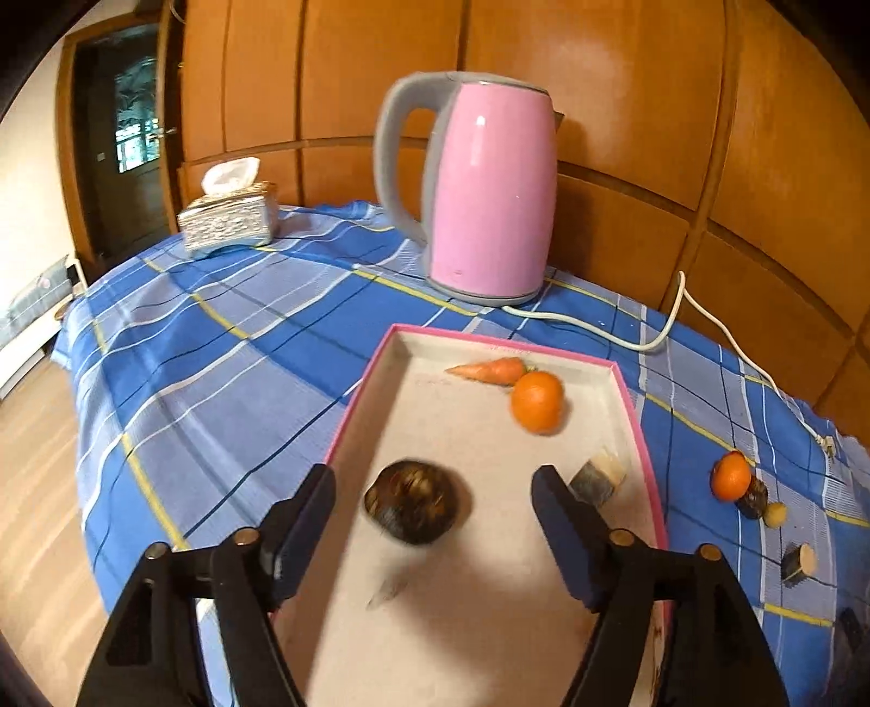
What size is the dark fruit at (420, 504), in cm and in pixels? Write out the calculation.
True size ≈ 4.6 cm
Endpoints: (379, 473), (450, 527)
Size in the image = √((450 - 379)² + (527 - 473)²) = 89 px
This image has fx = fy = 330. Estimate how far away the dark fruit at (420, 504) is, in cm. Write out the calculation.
Depth = focal length × true size / size in the image = 330 × 4.6 / 89 = 17.1 cm
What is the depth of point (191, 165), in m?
0.80
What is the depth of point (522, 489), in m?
0.19
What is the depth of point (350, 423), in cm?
19.3
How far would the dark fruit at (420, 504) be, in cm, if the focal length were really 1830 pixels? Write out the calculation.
Depth = focal length × true size / size in the image = 1830 × 4.6 / 89 = 94.6 cm
